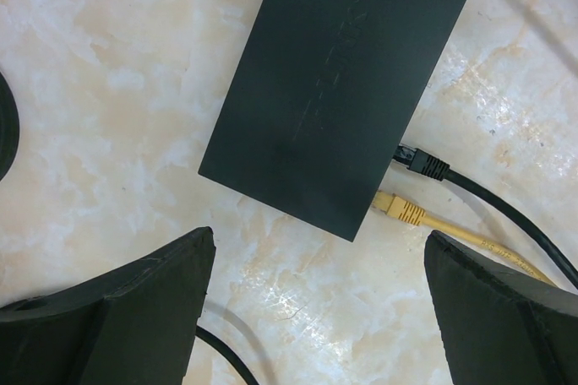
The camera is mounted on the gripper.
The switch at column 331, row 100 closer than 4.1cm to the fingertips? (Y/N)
N
